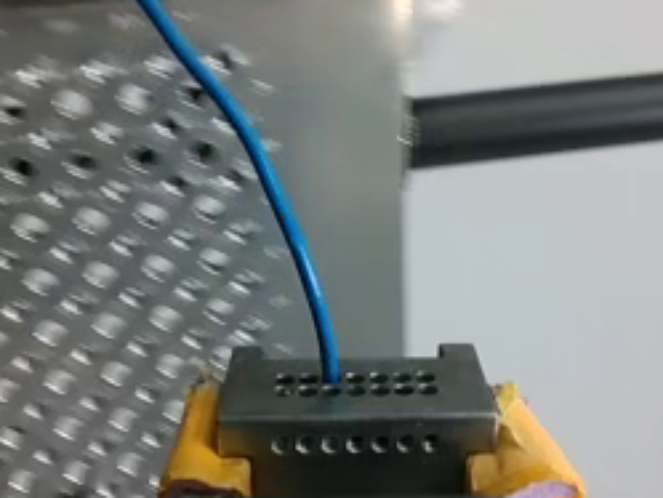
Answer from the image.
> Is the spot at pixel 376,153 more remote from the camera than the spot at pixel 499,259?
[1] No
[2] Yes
1
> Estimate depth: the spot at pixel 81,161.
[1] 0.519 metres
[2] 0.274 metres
2
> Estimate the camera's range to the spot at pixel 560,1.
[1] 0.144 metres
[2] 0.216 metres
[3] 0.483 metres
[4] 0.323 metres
4
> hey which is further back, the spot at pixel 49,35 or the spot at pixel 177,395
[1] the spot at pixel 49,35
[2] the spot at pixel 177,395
2
